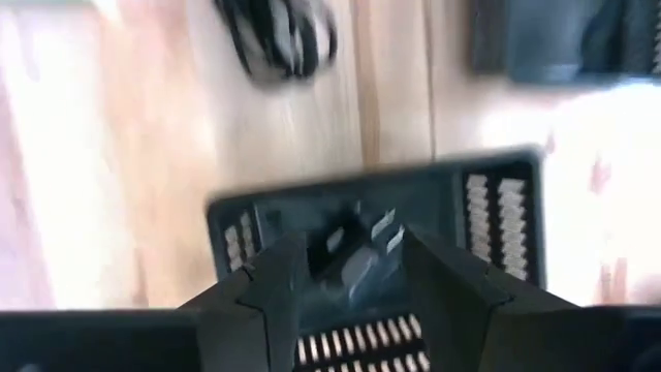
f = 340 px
Query: What's the camera's distance to the surface at column 343, row 104?
Result: ~0.198m
Query: What's the depth to the surface at column 422, row 309?
Result: ~0.089m
Query: What's the camera's distance to the surface at column 400, row 50?
Result: ~0.200m
